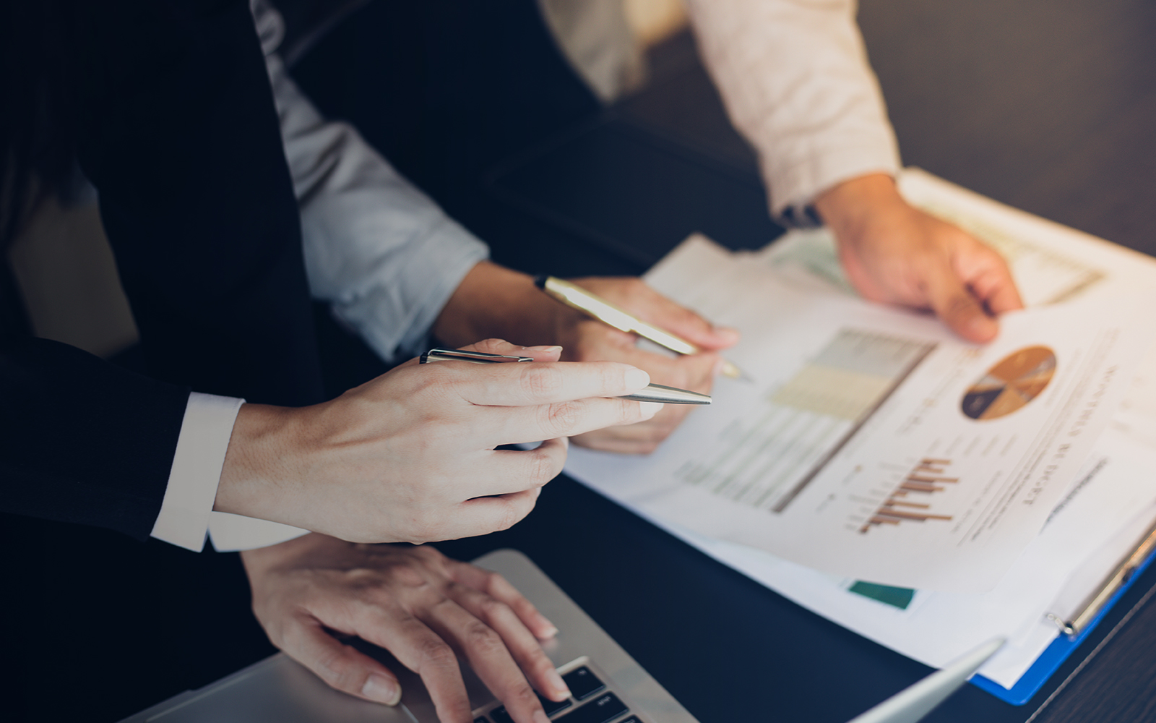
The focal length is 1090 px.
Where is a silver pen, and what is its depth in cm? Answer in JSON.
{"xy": [639, 396], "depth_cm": 41.3}
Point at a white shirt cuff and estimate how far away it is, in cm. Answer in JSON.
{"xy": [196, 470], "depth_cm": 43.4}
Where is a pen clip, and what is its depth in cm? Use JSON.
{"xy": [468, 356], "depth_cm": 41.0}
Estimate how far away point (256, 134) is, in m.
0.525
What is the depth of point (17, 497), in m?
0.419
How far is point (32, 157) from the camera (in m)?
0.631
